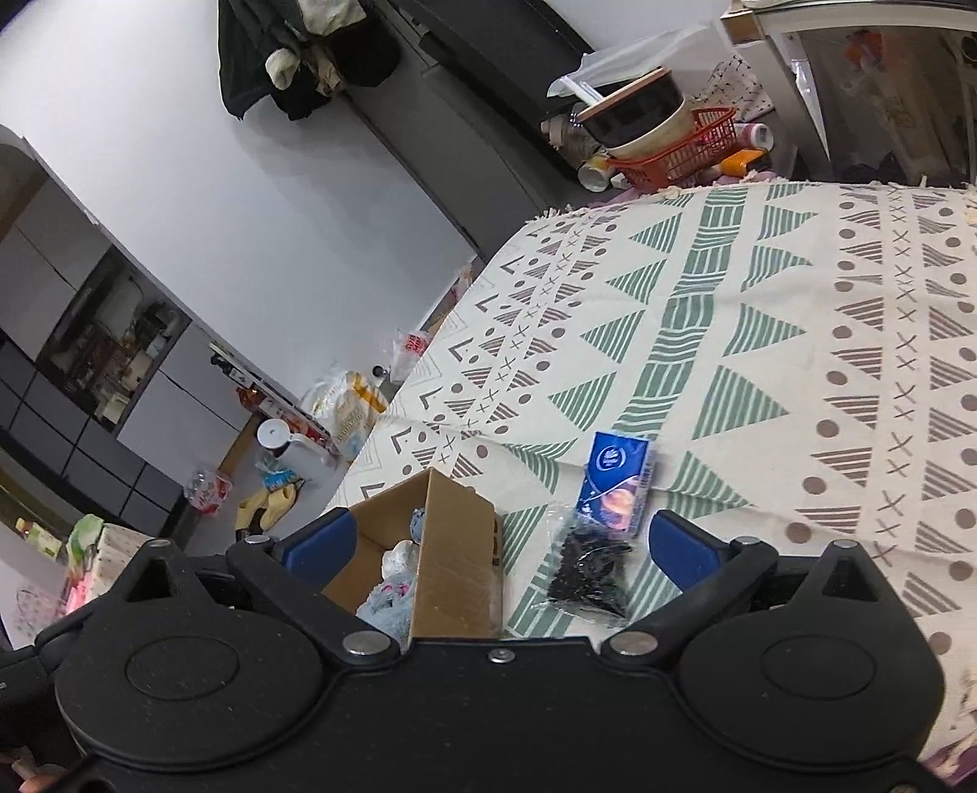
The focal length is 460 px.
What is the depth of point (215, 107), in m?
1.03
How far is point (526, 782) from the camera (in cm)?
3.4
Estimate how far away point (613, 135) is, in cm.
54.8
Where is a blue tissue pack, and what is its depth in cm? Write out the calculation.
Position in the image: (618, 466)
Edges: (605, 526), (627, 436)
Apparent size = √((627 - 605)² + (526 - 436)²) = 93 px
Physical size ≈ 6.9 cm
Distance from the camera = focal length · physical size / apparent size = 460 · 6.9 / 93 = 34.1 cm
